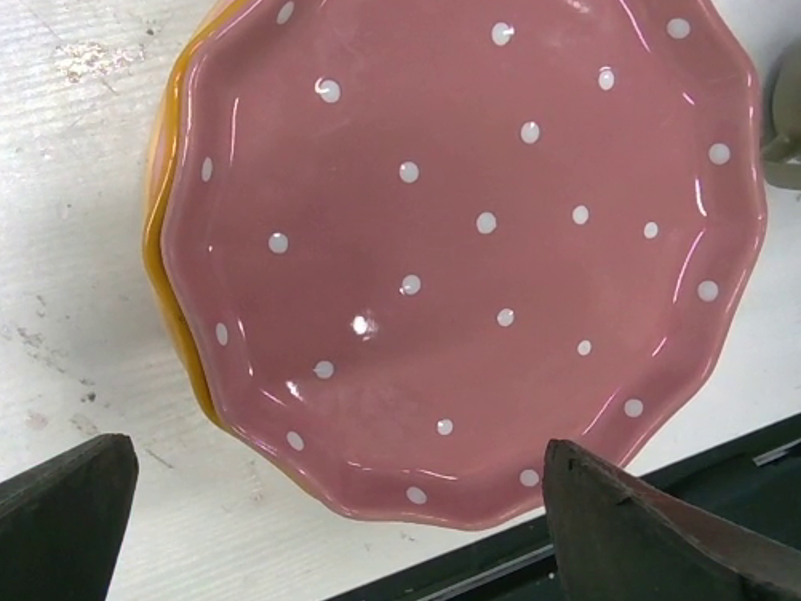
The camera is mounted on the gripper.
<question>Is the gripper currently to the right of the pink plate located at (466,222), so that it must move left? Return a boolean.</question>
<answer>false</answer>
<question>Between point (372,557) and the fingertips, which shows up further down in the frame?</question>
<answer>point (372,557)</answer>
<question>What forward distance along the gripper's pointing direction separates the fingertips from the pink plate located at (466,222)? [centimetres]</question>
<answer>9.7 centimetres</answer>
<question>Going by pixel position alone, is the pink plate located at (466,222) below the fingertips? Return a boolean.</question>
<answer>false</answer>
